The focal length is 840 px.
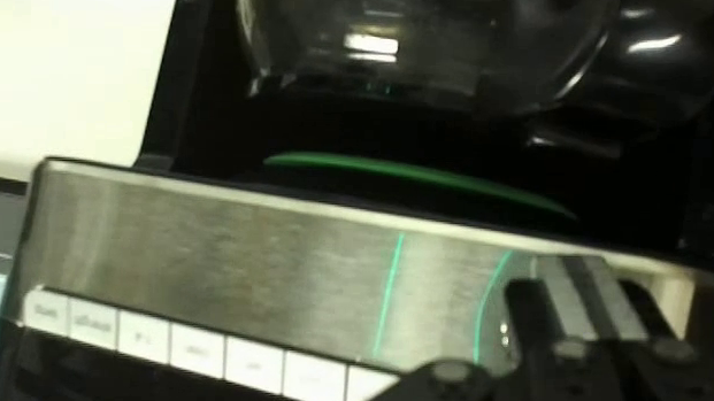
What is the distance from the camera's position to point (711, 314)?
161 mm

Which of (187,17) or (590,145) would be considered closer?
(590,145)

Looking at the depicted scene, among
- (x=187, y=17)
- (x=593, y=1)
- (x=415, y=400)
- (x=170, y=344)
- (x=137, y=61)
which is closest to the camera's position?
(x=415, y=400)

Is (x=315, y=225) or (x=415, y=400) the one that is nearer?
(x=415, y=400)

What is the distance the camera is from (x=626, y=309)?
14.2 cm

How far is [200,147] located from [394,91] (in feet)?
0.291

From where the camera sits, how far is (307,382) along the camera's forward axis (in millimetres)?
185

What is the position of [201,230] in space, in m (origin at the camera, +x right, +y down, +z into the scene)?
(-0.037, 0.007, 0.206)

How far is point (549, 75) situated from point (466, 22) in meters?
0.056

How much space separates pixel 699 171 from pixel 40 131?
56.6cm

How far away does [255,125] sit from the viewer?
273 millimetres

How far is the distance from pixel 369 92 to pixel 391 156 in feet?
0.066

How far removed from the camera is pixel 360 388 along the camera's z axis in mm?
179

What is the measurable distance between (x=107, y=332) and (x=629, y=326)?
5.16 inches

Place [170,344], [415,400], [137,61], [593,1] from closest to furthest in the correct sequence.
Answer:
[415,400]
[593,1]
[170,344]
[137,61]

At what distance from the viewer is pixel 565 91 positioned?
0.166 meters

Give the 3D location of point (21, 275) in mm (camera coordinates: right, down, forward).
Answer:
(-89, 20, 232)

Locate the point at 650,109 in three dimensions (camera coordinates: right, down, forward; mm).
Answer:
(60, -19, 168)

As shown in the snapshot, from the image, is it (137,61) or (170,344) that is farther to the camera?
(137,61)

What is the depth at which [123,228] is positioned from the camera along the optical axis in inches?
8.56

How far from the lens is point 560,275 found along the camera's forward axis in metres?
0.157

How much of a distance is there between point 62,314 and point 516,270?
11.9cm

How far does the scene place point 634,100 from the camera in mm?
166
